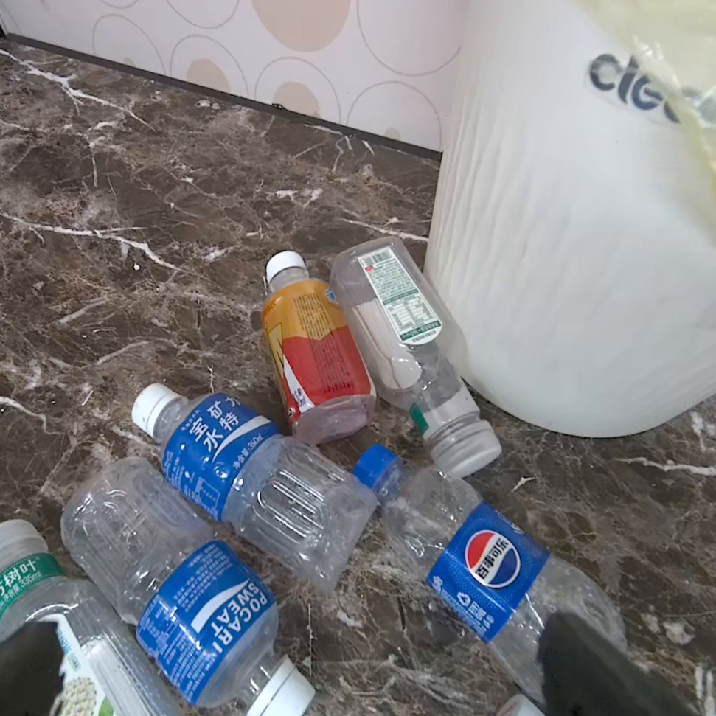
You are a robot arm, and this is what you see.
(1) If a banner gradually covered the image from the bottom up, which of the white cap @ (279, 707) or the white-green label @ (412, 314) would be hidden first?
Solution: the white cap
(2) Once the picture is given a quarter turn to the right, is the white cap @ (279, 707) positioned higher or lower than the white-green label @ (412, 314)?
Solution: higher
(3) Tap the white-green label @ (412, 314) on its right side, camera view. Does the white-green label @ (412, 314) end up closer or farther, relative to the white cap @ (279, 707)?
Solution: closer
